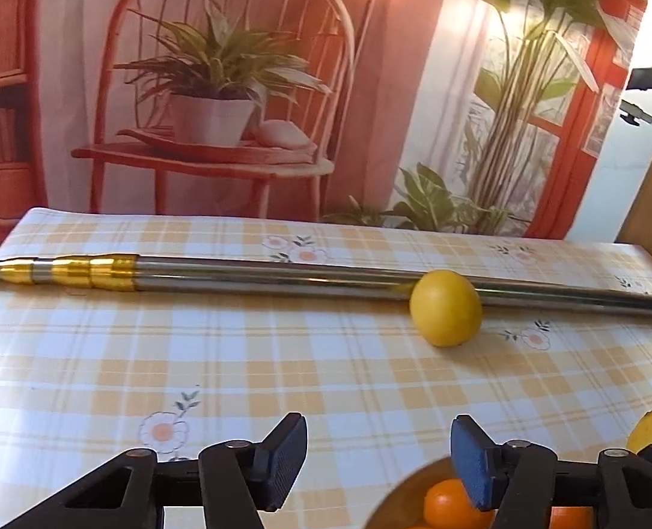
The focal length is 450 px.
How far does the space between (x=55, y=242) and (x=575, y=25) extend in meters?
0.826

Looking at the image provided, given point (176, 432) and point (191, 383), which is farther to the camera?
point (191, 383)

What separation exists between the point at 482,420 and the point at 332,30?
59.6 centimetres

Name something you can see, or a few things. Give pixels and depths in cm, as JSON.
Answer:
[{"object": "wooden bowl", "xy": [394, 503], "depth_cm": 20.4}, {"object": "table", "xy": [85, 368], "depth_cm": 27.9}, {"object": "metal pole", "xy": [277, 278], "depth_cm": 36.4}]

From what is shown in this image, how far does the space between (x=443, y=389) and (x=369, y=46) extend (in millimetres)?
555

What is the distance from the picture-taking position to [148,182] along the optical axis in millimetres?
752

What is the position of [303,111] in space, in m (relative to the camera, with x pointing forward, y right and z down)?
(0.710, -0.041, -0.251)

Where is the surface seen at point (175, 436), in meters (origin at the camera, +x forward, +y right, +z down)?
(0.249, -0.094, 0.101)

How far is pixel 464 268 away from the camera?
18.46 inches

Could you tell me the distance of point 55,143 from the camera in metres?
0.679

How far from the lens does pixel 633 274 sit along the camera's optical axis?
54.3 cm

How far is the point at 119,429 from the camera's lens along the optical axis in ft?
0.804

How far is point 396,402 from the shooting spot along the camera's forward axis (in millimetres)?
297

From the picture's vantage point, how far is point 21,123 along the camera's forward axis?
0.644 m

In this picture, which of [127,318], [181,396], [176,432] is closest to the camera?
[176,432]

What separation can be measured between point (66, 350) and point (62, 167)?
56.3cm

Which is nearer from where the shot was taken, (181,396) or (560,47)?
(181,396)

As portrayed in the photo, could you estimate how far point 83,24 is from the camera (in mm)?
578
